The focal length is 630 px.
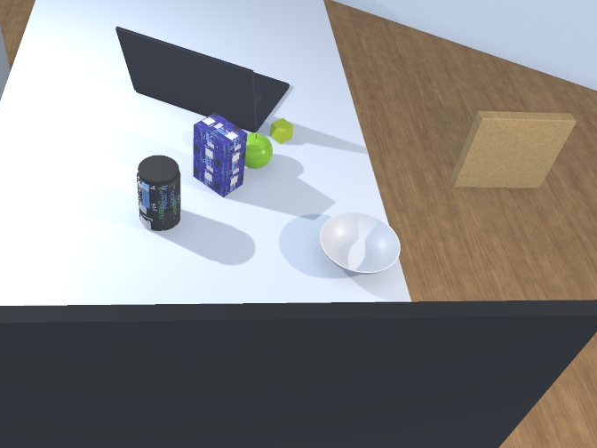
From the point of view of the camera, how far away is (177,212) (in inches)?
50.35

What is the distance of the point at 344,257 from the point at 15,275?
649 millimetres

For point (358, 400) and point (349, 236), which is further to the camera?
point (349, 236)

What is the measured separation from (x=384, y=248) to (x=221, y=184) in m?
0.375

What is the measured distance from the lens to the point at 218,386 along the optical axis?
2.333ft

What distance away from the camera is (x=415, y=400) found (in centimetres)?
78.9

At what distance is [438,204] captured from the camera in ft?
9.222

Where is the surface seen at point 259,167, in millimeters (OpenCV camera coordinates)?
(-89, -130, 1443)

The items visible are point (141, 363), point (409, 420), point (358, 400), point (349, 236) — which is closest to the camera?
point (141, 363)

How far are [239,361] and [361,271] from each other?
58.7 cm

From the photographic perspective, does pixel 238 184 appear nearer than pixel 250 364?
No

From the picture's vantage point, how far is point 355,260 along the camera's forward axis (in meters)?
1.304

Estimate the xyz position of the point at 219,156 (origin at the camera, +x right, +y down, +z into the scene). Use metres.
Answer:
(-0.165, -0.143, 1.312)

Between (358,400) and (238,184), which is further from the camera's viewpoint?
(238,184)

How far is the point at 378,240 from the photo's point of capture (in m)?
1.337

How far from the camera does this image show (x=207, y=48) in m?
1.796

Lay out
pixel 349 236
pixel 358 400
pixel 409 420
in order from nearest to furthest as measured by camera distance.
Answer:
pixel 358 400 < pixel 409 420 < pixel 349 236

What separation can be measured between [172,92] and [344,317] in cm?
106.1

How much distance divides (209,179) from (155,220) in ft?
0.582

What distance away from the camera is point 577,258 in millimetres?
2693

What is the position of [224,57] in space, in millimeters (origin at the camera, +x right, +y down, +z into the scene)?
(-211, -474, 1775)

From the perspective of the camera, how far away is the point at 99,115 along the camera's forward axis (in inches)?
60.19

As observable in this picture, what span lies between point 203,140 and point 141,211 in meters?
0.200
